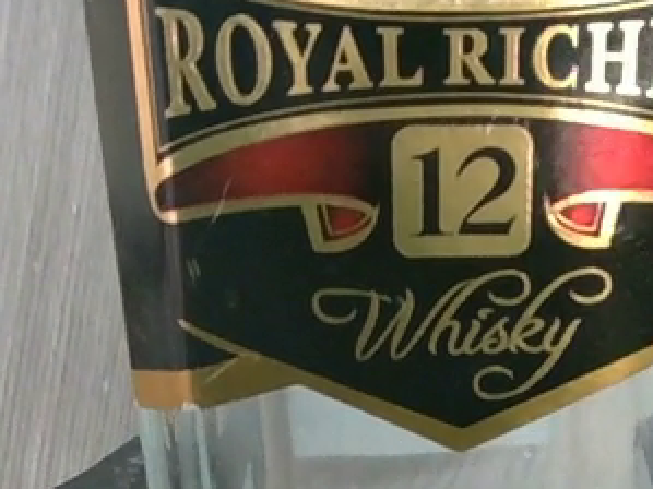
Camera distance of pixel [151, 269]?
9.9 centimetres.
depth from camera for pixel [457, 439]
9.4 centimetres.
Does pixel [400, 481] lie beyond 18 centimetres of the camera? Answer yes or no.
No.
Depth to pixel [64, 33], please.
25.7 centimetres.
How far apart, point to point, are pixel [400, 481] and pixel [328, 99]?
3.9 centimetres.
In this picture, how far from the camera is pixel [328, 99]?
9.2 centimetres.
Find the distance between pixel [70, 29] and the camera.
25.7 centimetres.
